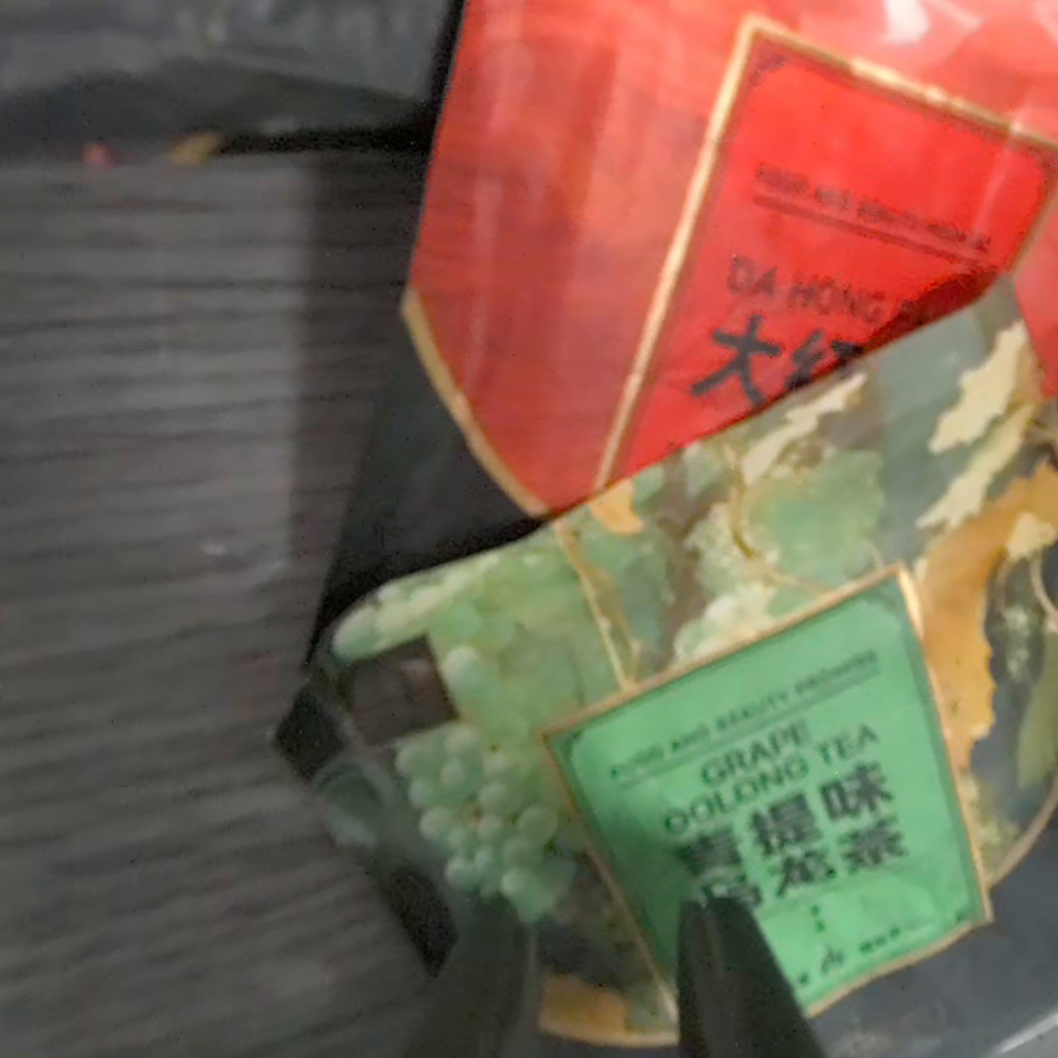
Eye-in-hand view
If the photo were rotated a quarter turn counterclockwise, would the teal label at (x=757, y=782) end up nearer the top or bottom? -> top
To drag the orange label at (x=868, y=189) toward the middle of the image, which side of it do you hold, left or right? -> left
